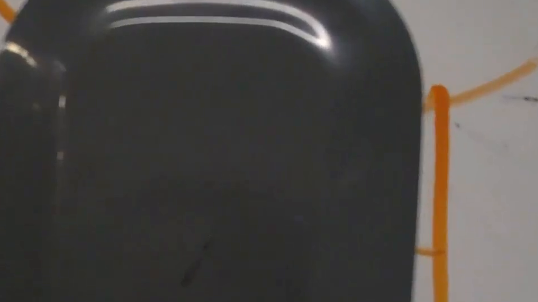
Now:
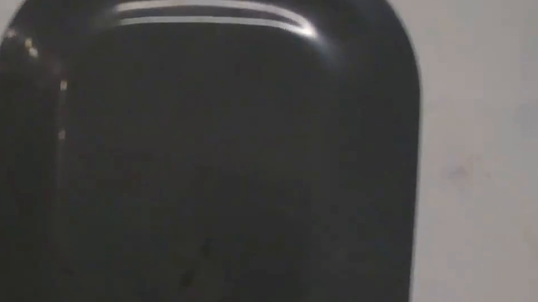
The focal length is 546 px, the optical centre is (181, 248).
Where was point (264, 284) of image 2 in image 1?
moved
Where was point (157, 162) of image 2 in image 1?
moved
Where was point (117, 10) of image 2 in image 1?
moved
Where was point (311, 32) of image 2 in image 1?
moved
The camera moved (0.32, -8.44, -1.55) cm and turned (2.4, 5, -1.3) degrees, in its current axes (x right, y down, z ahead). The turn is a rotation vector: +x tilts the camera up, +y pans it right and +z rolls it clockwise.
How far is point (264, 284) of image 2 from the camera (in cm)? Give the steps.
Same point in image 1: it moved, so can't triangulate
Depth by eye: about 8.4 cm
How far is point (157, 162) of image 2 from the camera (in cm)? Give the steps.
Same point in image 1: it moved, so can't triangulate
Depth by eye: about 8.4 cm
